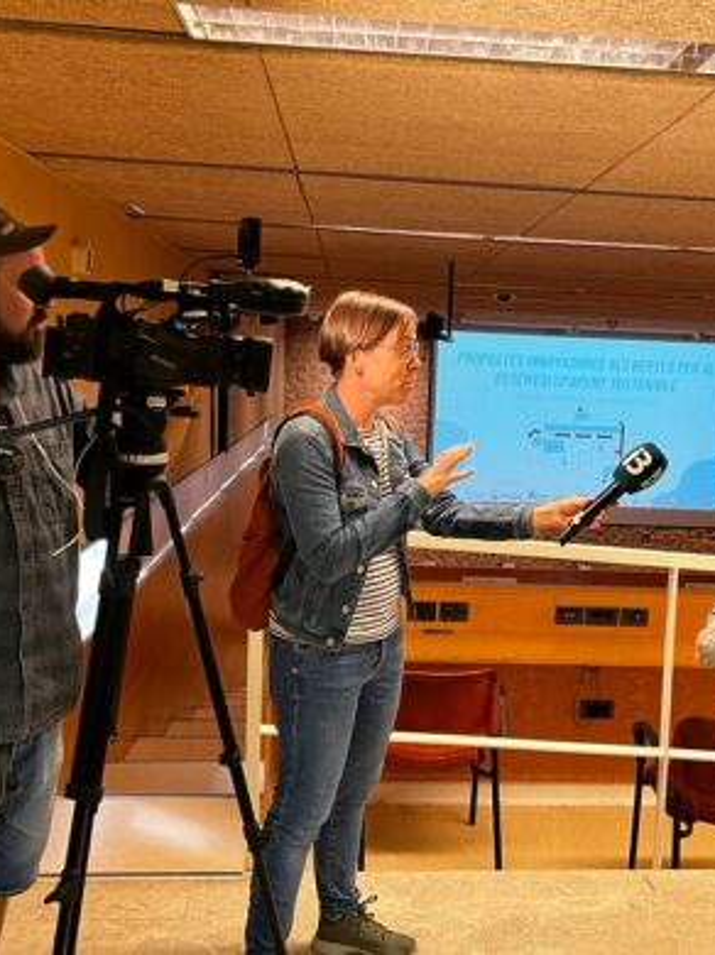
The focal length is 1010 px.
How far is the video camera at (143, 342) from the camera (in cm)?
128.8
